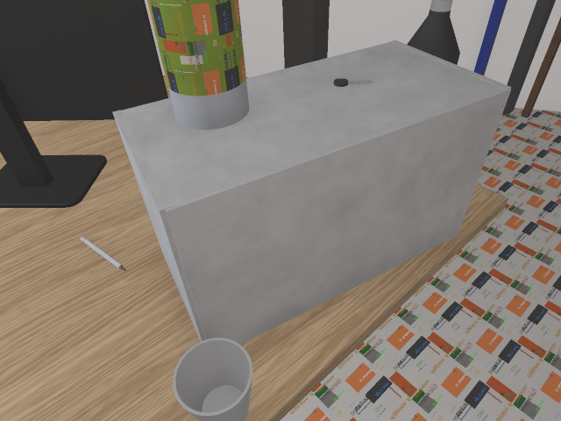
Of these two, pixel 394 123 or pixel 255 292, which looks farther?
pixel 255 292

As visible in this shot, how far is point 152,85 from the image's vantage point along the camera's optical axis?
654 mm

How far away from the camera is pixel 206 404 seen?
1.487ft

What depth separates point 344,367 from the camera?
4.543 feet

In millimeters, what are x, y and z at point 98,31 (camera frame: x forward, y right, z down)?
(599, -280, -276)

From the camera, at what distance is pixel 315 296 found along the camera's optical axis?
53.3 cm

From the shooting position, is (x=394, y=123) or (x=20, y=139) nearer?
(x=394, y=123)

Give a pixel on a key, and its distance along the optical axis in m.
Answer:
[346, 82], 0.505 m

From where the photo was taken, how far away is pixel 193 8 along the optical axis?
1.156ft

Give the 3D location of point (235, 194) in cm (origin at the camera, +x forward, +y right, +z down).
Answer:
(35.9, -4.2, -1.5)

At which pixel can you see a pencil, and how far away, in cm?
[102,253], 63.6 cm

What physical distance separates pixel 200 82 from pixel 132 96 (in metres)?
0.328

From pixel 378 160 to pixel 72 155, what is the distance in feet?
2.343

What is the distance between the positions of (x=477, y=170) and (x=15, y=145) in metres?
0.784

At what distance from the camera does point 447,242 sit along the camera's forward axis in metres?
0.634

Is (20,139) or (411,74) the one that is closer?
(411,74)

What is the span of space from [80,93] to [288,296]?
501mm

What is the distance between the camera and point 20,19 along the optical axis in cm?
59.3

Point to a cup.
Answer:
(214, 381)

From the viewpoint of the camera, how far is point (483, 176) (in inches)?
85.43
